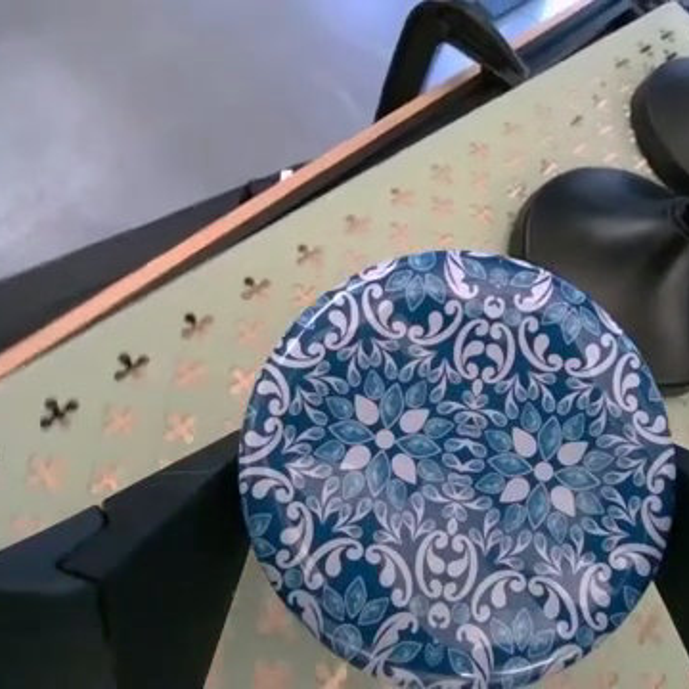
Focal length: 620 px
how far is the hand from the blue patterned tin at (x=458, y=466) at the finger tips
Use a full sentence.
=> Distance from the claw tips to the blue patterned tin at (x=458, y=466) is estimated at 0.9 in.
